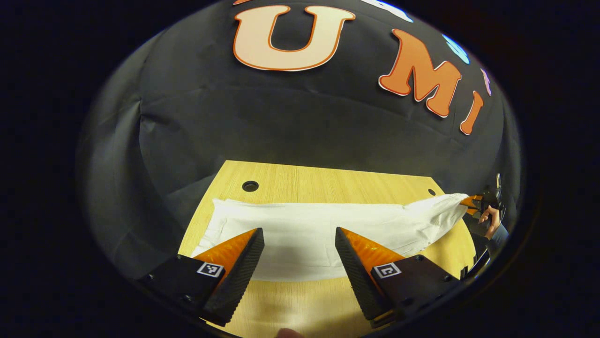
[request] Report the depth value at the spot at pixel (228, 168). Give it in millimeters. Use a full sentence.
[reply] The camera sees the spot at pixel (228, 168) at a depth of 559 millimeters.
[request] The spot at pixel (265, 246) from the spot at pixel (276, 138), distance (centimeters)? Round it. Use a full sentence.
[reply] distance from the spot at pixel (265, 246) to the spot at pixel (276, 138) is roughly 37 centimeters
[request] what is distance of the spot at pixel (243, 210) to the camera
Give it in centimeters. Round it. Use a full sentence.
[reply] The spot at pixel (243, 210) has a depth from the camera of 39 centimeters.
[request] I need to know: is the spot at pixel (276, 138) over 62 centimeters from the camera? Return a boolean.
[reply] false
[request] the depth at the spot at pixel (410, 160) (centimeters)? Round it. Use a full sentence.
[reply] The spot at pixel (410, 160) is at a depth of 57 centimeters.
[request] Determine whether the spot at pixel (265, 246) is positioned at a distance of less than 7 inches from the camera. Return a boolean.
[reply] false
